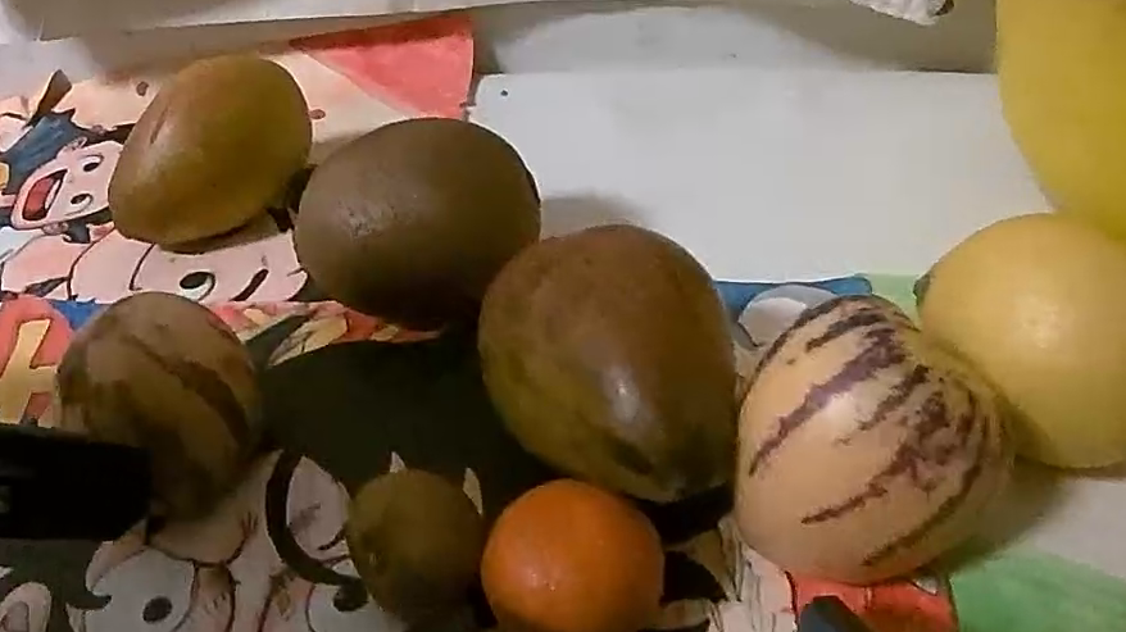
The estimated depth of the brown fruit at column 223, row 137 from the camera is 266 millimeters.
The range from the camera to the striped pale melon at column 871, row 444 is 154 millimeters.
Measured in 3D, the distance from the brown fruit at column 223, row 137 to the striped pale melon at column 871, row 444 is 216 millimeters.
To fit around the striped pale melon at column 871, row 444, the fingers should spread 48 millimeters.
